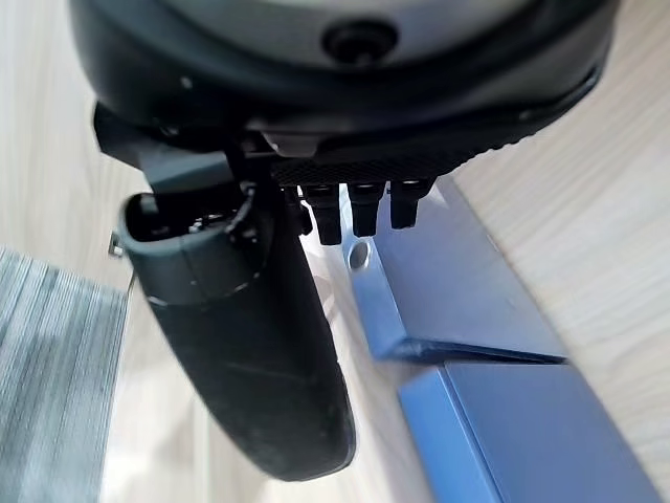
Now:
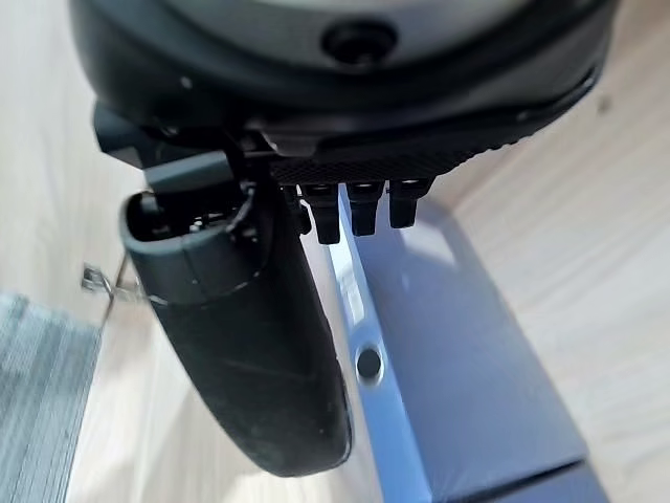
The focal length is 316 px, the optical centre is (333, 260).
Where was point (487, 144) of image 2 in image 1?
on the gripper
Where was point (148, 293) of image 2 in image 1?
on the gripper
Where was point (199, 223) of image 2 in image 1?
on the gripper
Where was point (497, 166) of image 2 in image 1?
hidden
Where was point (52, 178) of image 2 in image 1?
[86, 150]
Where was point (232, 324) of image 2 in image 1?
on the gripper
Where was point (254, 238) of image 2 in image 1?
on the gripper
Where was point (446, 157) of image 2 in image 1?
on the gripper
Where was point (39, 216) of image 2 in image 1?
[72, 186]
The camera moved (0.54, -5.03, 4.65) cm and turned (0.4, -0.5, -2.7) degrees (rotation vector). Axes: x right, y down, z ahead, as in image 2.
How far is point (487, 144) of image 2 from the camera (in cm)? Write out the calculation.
In image 1: it moves with the camera, so can't triangulate
Depth ≈ 6.4 cm
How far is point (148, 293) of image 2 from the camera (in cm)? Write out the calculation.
In image 1: it moves with the camera, so can't triangulate
Depth ≈ 5.9 cm
